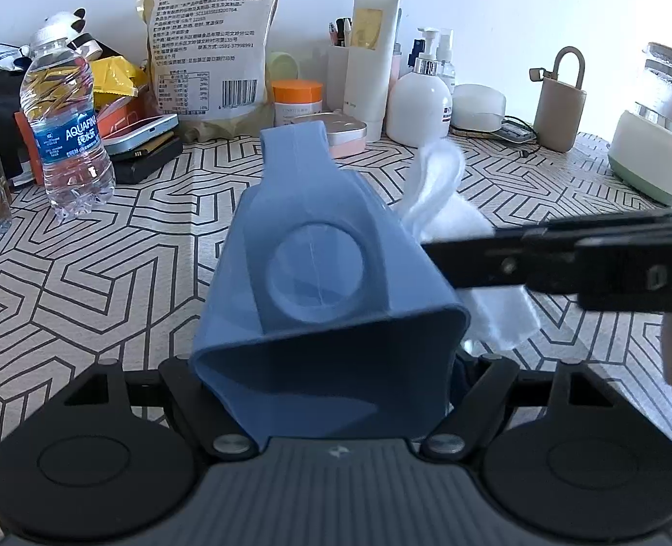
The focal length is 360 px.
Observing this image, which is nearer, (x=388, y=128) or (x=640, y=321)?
(x=640, y=321)

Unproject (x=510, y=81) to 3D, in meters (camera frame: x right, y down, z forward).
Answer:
(0.304, -0.328, 0.513)

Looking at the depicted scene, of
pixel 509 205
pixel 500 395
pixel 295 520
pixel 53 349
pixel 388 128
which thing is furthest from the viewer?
pixel 388 128

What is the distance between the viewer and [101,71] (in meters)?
0.238

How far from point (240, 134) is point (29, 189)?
0.241 m

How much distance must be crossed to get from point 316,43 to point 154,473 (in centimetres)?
49.6

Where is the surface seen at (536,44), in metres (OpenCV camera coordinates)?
(0.356, -0.400, 0.473)

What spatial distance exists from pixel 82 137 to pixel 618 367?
14.66 inches

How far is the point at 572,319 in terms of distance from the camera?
183 mm

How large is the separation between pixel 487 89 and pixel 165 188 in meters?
0.402

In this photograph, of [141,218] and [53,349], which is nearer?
[53,349]

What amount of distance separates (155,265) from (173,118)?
7.28 inches

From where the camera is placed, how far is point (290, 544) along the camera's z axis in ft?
0.132

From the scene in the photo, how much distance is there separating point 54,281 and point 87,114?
0.119 meters

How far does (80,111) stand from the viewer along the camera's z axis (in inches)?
7.43

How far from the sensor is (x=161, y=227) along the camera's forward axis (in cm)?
22.7

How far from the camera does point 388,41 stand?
0.298 metres

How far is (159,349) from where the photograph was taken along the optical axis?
0.492 ft

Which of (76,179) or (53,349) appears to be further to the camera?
(76,179)

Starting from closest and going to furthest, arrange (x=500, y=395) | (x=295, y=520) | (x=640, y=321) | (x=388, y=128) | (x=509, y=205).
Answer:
(x=295, y=520)
(x=500, y=395)
(x=640, y=321)
(x=509, y=205)
(x=388, y=128)

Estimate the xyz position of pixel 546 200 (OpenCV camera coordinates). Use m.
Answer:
(0.213, -0.072, 0.319)

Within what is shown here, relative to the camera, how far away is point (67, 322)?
15.3cm

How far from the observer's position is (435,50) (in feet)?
1.067
